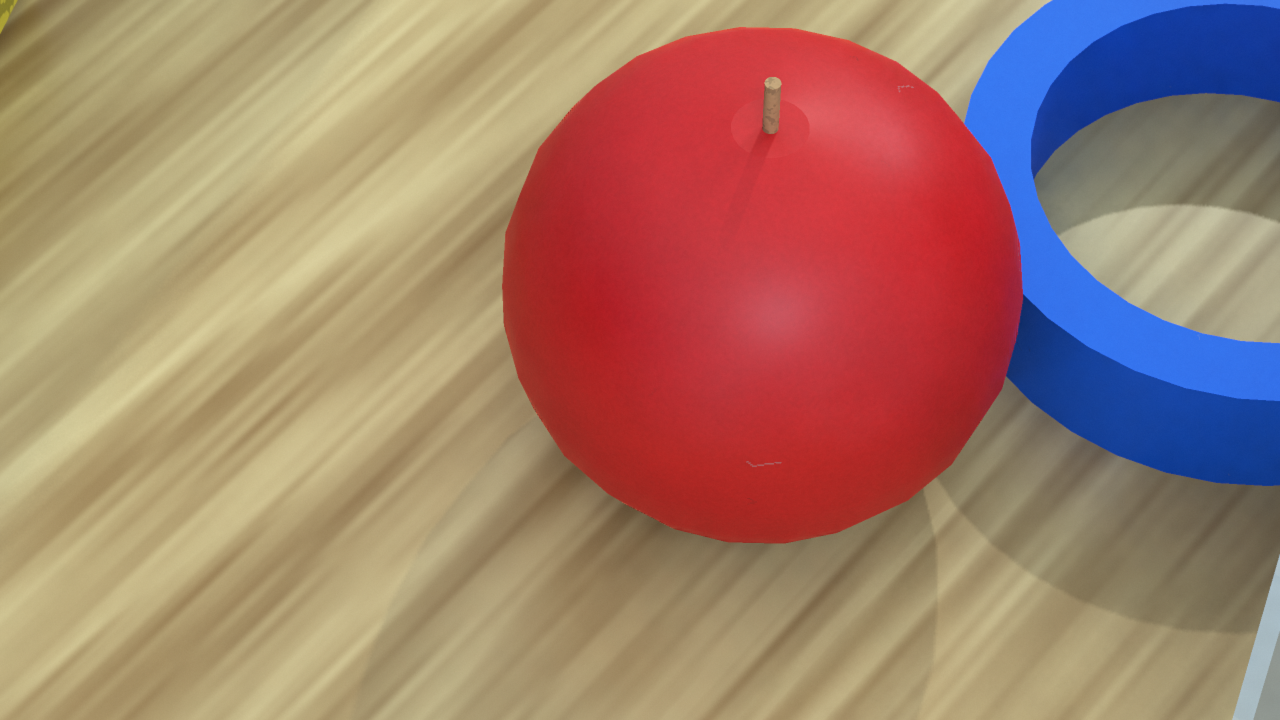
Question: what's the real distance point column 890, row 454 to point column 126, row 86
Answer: About 179 mm.

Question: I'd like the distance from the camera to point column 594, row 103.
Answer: Its depth is about 525 mm.

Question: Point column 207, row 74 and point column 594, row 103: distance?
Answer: Roughly 117 mm in a straight line.

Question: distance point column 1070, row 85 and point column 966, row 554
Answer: That's roughly 93 mm.

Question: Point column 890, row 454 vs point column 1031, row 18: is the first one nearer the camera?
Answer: yes

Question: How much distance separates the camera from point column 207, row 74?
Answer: Depth: 616 mm.

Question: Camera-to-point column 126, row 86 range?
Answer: Depth: 614 mm.

